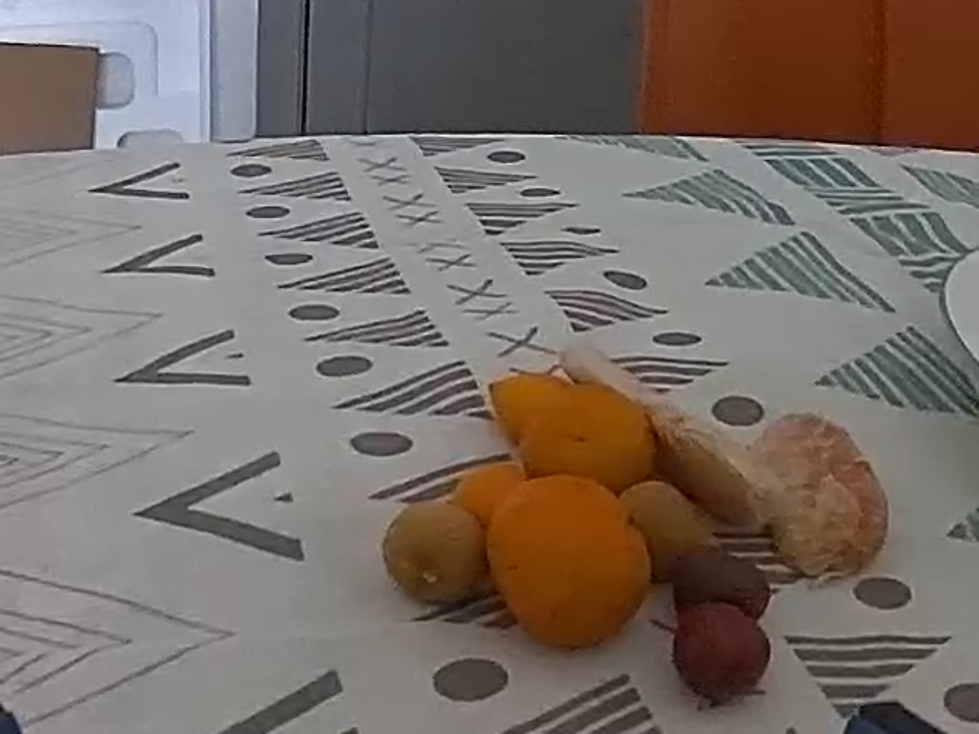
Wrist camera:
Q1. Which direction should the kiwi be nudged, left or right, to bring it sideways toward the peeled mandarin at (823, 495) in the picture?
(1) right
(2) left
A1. 1

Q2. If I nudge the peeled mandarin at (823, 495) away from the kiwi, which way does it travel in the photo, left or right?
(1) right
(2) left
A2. 1

